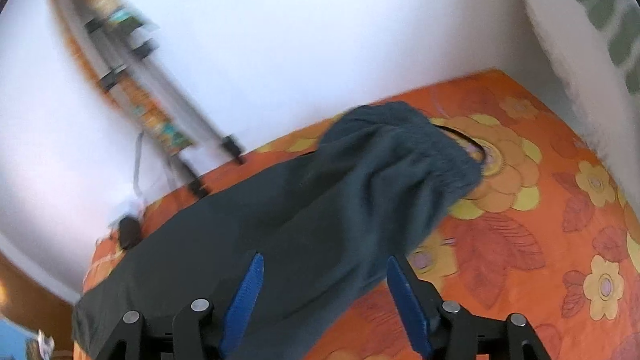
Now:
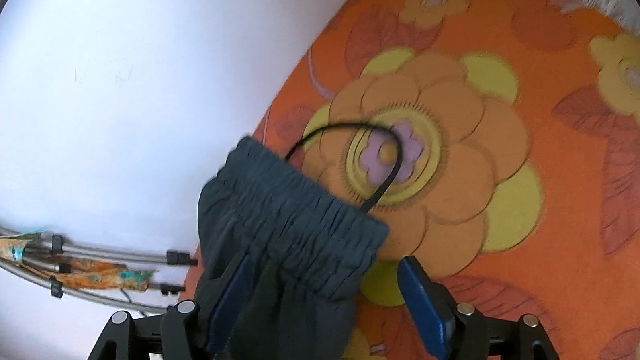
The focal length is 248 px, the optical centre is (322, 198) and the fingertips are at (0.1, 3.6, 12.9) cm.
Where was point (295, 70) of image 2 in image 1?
[419, 90]
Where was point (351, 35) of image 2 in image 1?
[467, 94]
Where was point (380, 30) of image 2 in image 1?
[485, 102]
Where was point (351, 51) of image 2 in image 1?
[465, 102]
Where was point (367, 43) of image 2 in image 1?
[476, 104]
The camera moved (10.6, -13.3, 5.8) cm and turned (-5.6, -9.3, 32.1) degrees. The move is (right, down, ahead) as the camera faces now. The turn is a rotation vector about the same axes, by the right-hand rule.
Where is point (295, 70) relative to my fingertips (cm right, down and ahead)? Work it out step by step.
In image 1: (419, 90)
Lens distortion: too large to triangulate
Depth ≈ 23.0 cm
Right of the camera ≈ -2.8 cm
Down from the camera ≈ -13.3 cm
From the fingertips = (right, down, depth) − fingertips = (-2.8, -13.3, 23.0) − (0.1, 3.6, 12.9) = (-2.9, -16.9, 10.1) cm
Would the fingertips close on that exact spot? no
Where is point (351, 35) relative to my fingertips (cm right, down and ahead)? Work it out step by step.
In image 1: (467, 94)
Lens distortion: too large to triangulate
Depth ≈ 17.8 cm
Right of the camera ≈ 2.5 cm
Down from the camera ≈ -14.1 cm
From the fingertips = (right, down, depth) − fingertips = (2.5, -14.1, 17.8) − (0.1, 3.6, 12.9) = (2.4, -17.7, 4.9) cm
Would the fingertips close on that exact spot? no
